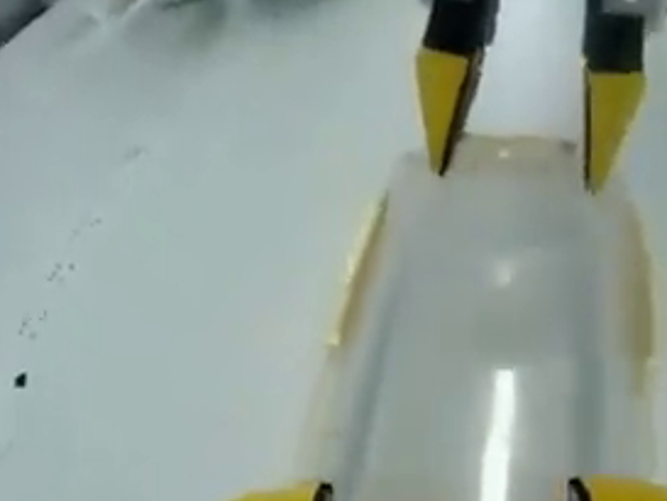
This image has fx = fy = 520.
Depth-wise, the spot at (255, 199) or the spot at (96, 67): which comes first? The spot at (255, 199) is in front.
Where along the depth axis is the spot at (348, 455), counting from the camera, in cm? The depth is 21.8 centimetres.
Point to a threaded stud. I don't see any threaded stud in this image.
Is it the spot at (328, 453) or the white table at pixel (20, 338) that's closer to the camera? The spot at (328, 453) sits closer.
